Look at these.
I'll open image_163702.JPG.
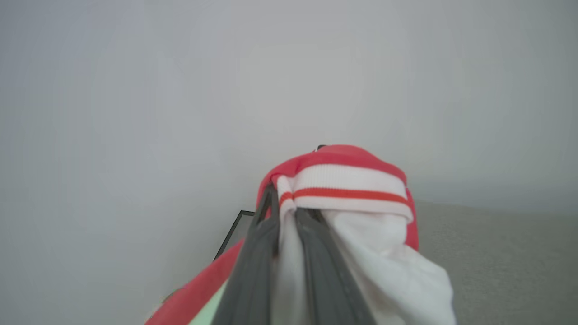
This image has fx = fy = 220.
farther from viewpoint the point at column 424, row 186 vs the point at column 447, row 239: point at column 424, row 186
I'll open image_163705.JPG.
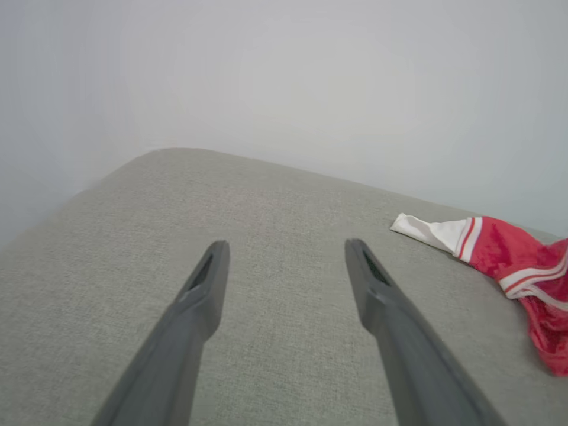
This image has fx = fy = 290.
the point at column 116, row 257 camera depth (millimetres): 270
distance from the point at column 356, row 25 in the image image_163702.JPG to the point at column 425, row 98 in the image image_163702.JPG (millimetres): 197
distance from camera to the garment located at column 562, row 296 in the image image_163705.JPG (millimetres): 252
